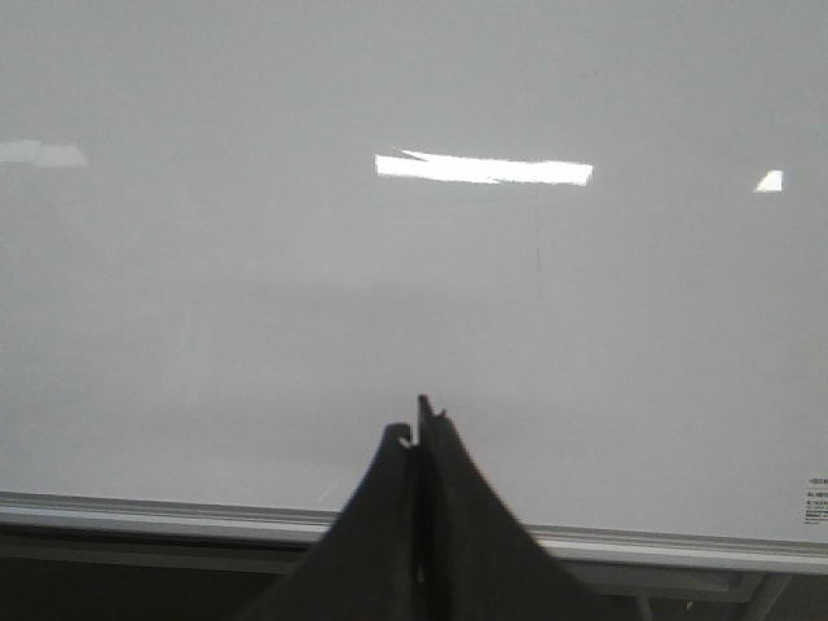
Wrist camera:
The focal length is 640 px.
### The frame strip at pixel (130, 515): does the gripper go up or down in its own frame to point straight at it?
down

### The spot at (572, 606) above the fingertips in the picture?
no

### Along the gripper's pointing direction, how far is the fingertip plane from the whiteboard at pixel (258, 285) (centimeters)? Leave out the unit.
23.2

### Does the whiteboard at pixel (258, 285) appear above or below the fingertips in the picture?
above

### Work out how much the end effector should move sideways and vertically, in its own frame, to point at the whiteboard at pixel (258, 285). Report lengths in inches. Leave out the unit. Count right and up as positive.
-3.5, -1.8

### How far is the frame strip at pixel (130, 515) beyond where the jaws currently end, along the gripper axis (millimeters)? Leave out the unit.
202

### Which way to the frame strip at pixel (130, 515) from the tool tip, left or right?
left

